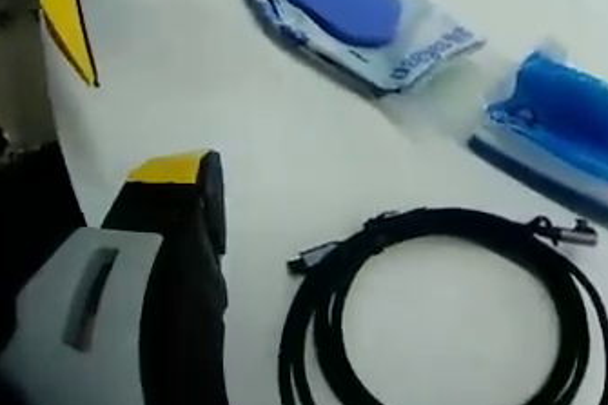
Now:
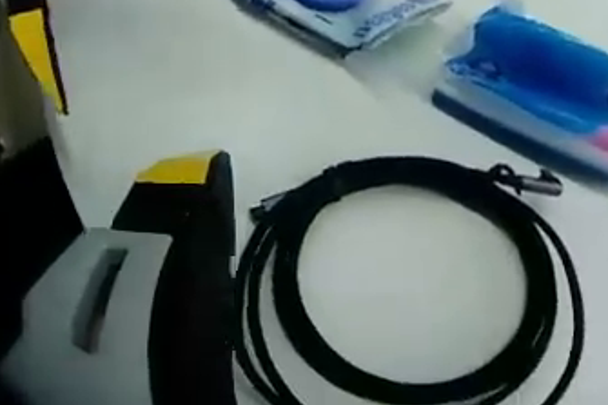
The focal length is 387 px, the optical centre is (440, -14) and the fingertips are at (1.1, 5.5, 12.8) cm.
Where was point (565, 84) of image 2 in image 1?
[603, 134]
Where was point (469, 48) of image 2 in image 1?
[509, 95]
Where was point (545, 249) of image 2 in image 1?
[580, 298]
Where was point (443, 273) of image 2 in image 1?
[482, 322]
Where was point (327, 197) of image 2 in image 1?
[370, 249]
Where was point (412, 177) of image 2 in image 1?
[451, 227]
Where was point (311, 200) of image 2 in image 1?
[355, 254]
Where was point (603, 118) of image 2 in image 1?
out of view
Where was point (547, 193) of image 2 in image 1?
[582, 243]
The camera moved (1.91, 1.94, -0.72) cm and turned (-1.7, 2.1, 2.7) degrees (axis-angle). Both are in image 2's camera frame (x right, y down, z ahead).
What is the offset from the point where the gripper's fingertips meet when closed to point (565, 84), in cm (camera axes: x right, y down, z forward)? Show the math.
Same point in image 1: (603, 134)
Lens distortion: too large to triangulate
Estimated depth ≈ 22.1 cm
Right of the camera ≈ 7.6 cm
Down from the camera ≈ 6.0 cm
From the fingertips = (right, down, depth) - fingertips = (7.6, 6.0, 22.1) - (1.1, 5.5, 12.8) = (6.5, 0.5, 9.3) cm
Is that point where the fingertips would close? no
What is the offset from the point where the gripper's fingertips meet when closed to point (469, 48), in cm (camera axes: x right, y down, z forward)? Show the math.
Same point in image 1: (509, 95)
Lens distortion: too large to triangulate
Estimated depth ≈ 24.1 cm
Right of the camera = (x - centre x) · depth / focal length = (469 - 440) · 24.1 / 387 = 1.8 cm
Down from the camera = (y - centre y) · depth / focal length = (48 - (-14)) · 24.1 / 387 = 3.9 cm
From the fingertips = (right, down, depth) - fingertips = (1.8, 3.9, 24.1) - (1.1, 5.5, 12.8) = (0.7, -1.6, 11.3) cm
Is that point where the fingertips would close? no
